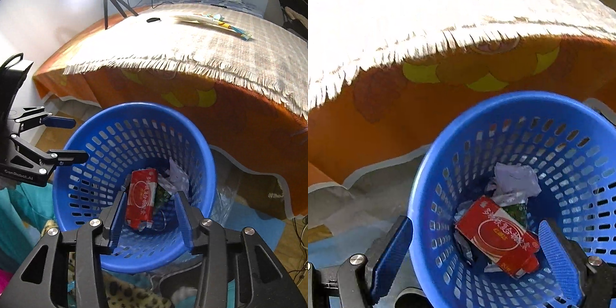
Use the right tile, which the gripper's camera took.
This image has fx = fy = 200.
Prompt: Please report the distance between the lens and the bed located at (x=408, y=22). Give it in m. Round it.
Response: 0.13 meters

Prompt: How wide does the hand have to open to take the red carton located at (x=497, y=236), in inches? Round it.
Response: 3 inches

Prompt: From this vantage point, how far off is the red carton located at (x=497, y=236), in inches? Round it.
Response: 12 inches

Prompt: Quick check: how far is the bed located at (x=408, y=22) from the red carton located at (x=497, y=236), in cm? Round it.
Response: 31 centimeters

